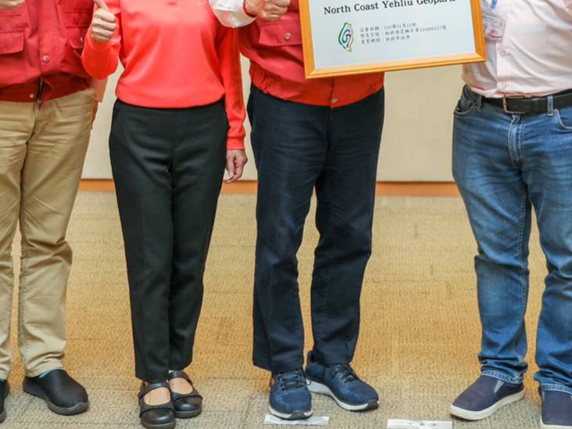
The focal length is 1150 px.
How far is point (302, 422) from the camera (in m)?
3.217
